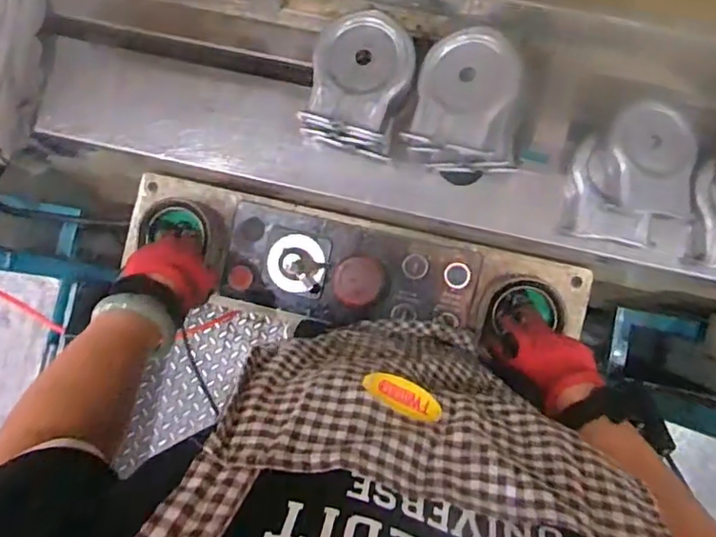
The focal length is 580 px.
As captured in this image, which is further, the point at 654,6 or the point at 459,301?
the point at 459,301

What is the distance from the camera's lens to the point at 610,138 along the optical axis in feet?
1.938

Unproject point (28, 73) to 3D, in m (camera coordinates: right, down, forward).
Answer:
(-0.366, -0.216, 0.647)

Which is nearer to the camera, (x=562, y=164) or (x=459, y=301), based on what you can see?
(x=562, y=164)

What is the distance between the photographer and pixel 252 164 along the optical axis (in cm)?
67.8

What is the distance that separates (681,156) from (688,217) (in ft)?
0.210

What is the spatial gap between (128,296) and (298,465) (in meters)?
0.307

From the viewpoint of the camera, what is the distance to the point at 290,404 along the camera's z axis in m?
0.312

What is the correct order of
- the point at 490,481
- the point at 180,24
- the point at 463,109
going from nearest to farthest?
1. the point at 490,481
2. the point at 463,109
3. the point at 180,24

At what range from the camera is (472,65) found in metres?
0.556

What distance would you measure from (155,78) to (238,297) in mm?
268

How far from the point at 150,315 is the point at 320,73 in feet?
0.919

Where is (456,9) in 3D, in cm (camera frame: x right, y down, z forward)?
(9.2, -24.2, 54.2)

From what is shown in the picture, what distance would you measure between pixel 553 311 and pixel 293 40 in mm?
425

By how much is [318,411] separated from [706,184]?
0.502 m

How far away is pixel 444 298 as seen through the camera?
0.679 metres

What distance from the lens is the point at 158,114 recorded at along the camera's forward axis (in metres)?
0.663

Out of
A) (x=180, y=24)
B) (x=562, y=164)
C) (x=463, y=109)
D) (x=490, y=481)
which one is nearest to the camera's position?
(x=490, y=481)

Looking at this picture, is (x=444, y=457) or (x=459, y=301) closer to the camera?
(x=444, y=457)

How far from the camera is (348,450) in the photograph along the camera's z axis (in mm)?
284

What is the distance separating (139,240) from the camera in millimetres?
683

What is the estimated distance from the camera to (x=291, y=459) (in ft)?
0.911

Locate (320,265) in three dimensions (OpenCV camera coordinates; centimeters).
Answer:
(-4.5, -0.4, 69.0)
